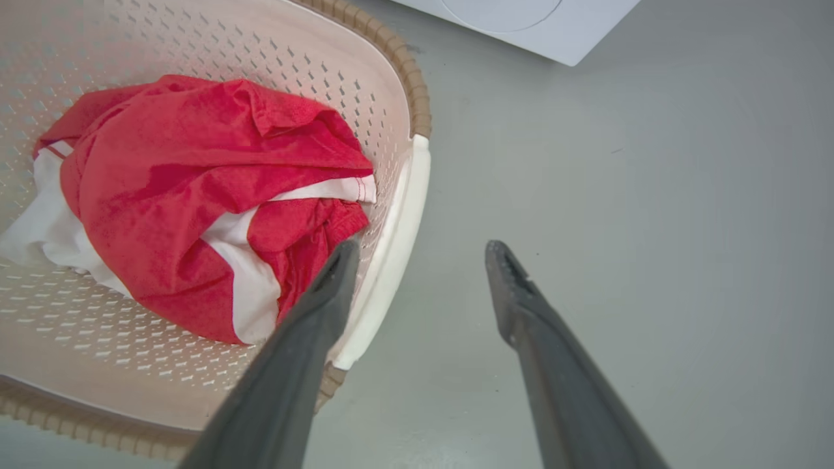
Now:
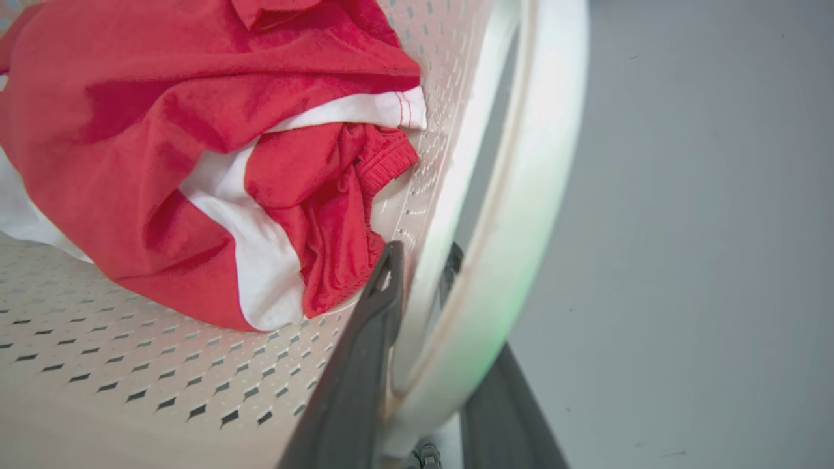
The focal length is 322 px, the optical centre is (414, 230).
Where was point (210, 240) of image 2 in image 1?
[218, 272]
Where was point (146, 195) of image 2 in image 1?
[183, 239]
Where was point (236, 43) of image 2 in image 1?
[254, 145]
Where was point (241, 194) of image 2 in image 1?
[243, 241]
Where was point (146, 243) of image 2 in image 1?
[177, 271]
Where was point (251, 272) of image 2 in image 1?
[244, 297]
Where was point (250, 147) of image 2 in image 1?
[254, 210]
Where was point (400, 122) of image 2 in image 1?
[358, 198]
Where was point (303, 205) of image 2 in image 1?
[286, 251]
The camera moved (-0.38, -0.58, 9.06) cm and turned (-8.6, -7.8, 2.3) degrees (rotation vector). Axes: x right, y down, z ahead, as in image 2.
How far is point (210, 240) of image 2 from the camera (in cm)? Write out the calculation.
Same point in image 1: (218, 272)
Lens distortion: small
Corrected for the turn = (218, 272) rotated by (8.6, 7.8, -2.3) degrees = (276, 229)
Disparity in x = 276 - 210 = 66 px
Pixels from centre = 276 - 414 = -138 px
Depth = (focal length × move right - pixels from centre × move ahead) / disparity = (322 × (-0.38) - (-138) × 9.06) / 66 = (-122.36 - (-1250.28)) / 66 = 1127.92 / 66 = 17.1 cm
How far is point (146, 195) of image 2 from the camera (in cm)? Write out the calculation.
Same point in image 1: (183, 239)
Lens distortion: small
Corrected for the turn = (183, 239) rotated by (8.6, 7.8, -2.3) degrees = (243, 199)
Disparity in x = 243 - 146 = 97 px
Pixels from centre = 243 - 414 = -171 px
Depth = (focal length × move right - pixels from centre × move ahead) / disparity = (322 × (-0.38) - (-171) × 9.06) / 97 = (-122.36 - (-1549.26)) / 97 = 1426.9 / 97 = 14.7 cm
